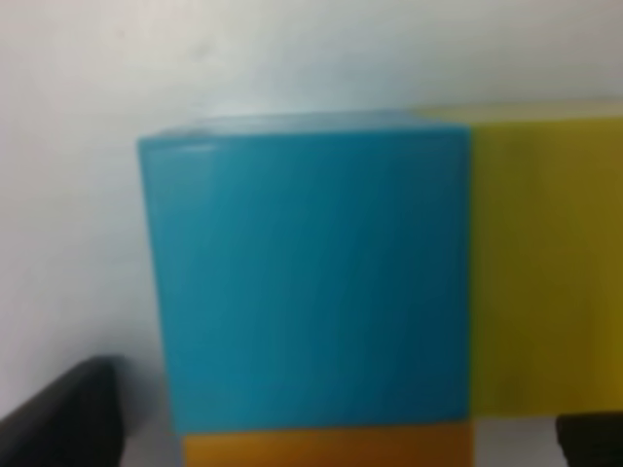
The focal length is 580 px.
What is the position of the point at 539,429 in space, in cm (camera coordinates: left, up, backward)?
(-5.1, -4.2, -13.1)

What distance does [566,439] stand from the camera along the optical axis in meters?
0.117

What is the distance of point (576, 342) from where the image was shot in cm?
7.7

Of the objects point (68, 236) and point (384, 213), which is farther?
point (68, 236)

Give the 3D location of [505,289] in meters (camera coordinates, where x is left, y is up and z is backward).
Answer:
(-0.025, -0.007, -0.074)

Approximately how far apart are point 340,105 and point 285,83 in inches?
0.43

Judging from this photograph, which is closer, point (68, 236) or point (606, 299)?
point (606, 299)

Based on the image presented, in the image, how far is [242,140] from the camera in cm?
6.6

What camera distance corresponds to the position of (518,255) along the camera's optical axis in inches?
2.87

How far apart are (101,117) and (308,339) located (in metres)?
0.062

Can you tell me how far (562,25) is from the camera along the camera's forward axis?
108 millimetres

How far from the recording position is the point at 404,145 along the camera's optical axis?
0.067 m

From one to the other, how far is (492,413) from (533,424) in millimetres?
62

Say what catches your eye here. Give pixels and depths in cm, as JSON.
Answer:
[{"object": "orange cube", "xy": [326, 449], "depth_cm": 7.9}]

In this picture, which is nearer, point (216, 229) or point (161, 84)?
point (216, 229)

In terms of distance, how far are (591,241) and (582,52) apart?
0.173 feet

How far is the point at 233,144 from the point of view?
0.066 metres

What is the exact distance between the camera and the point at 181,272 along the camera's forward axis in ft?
0.229
